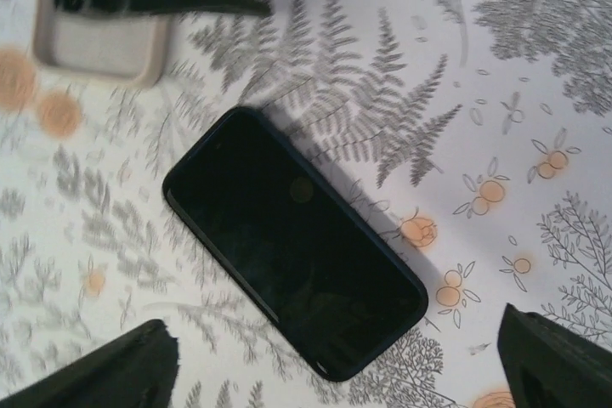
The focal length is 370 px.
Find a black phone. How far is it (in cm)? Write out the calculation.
Pixel: (329, 282)
Edge pixels: (199, 140), (387, 347)
Span in the image = √((387 - 199)² + (347 - 140)²) = 280 px
Real span ≈ 15.4 cm
Depth = focal length · real span / span in the image = 370 · 15.4 / 280 = 20.4 cm
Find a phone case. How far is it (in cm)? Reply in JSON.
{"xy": [109, 50], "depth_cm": 21.6}
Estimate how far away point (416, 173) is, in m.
0.199
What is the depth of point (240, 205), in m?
0.202
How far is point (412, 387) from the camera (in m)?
0.203
